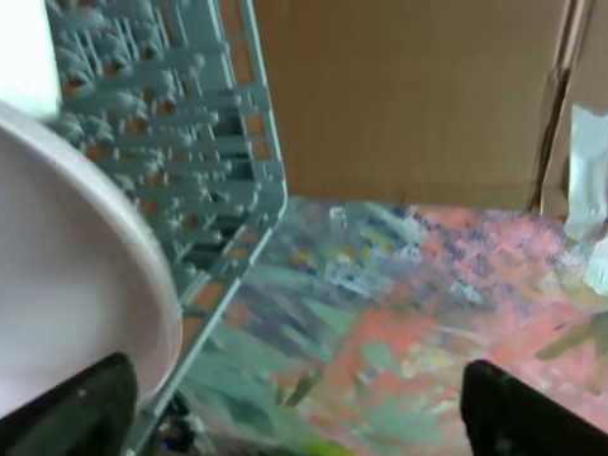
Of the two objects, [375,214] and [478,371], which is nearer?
[478,371]

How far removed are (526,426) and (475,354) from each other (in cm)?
89.1

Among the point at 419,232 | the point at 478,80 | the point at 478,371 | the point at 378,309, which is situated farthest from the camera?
the point at 378,309

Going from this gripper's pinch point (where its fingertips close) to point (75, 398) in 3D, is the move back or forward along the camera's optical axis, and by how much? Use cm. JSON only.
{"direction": "back", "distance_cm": 2.4}

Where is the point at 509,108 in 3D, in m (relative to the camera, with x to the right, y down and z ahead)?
(0.289, -0.168, 0.577)

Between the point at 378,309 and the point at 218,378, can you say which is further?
the point at 218,378

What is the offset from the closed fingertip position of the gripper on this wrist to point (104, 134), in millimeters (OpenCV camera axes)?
(-176, -117, 269)

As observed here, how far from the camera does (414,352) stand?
0.921m

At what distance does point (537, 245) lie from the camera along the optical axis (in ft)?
2.241

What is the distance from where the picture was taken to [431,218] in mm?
715

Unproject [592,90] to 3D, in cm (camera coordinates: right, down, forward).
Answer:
(37.4, -17.8, 53.3)

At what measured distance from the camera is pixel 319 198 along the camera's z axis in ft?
2.488

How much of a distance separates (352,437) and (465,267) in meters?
0.715

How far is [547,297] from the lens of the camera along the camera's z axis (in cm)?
73.5

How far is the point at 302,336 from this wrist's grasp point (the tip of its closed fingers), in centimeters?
94.0

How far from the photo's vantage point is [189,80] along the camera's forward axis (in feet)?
1.529

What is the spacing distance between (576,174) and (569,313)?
0.288m

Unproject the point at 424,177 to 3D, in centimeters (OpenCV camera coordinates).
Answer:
(19.7, -8.2, 67.4)

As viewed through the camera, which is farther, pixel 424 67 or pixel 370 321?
pixel 370 321

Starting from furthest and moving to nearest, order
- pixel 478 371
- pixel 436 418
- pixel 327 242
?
pixel 436 418 > pixel 327 242 > pixel 478 371

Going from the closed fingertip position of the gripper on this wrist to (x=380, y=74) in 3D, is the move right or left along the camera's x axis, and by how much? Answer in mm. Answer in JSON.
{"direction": "right", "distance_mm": 114}

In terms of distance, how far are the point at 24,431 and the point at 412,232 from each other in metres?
0.723

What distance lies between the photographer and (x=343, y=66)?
0.614 metres

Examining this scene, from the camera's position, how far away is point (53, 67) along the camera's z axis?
233mm

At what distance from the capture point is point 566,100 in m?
0.549

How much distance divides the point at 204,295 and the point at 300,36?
16.18 inches

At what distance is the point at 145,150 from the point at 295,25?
1.085ft
